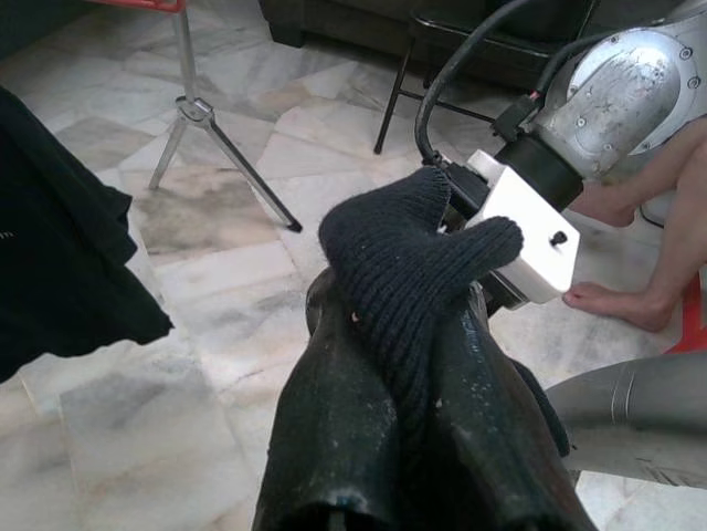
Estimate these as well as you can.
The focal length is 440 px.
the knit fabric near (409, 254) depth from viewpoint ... 6.7 centimetres
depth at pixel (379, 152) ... 127.8 centimetres
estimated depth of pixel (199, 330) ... 91.2 centimetres
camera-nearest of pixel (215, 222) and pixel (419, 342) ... pixel (419, 342)
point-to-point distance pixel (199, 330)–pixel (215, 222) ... 28.3 centimetres
